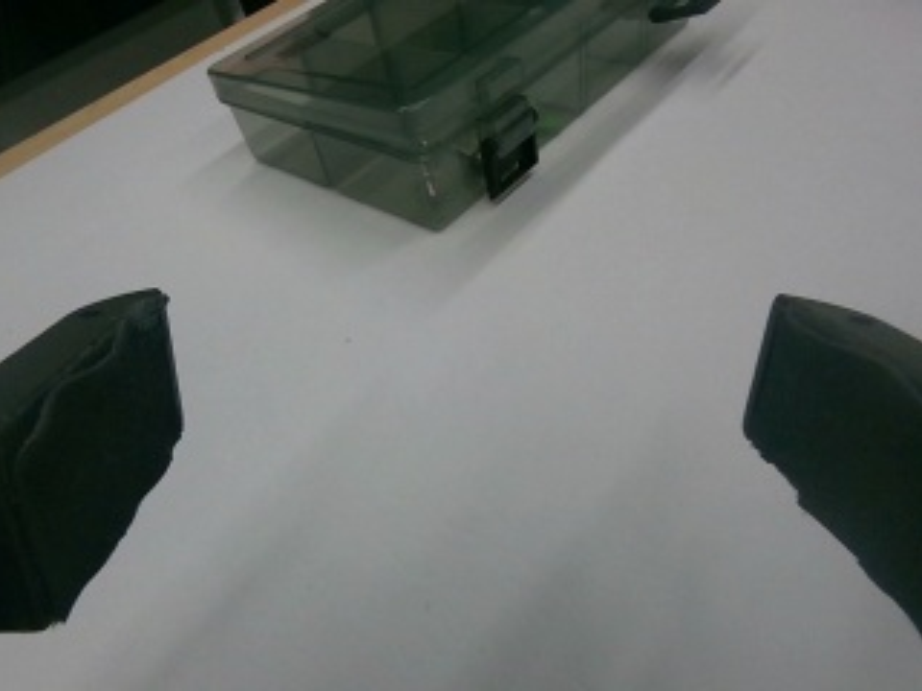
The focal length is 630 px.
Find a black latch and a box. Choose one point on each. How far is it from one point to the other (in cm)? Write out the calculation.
Black latch: at (508, 125), depth ≈ 22.4 cm
Box: at (399, 99), depth ≈ 20.7 cm
Offset across the image ≈ 3.9 cm
Depth offset = 22.4 - 20.7 = 1.7 cm
Straight-line distance = √(offset across the image² + depth offset²) = √(3.9² + 1.7²) = 4.3 cm
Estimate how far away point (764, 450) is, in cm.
9.3
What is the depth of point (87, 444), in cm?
7.4
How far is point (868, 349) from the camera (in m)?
0.075
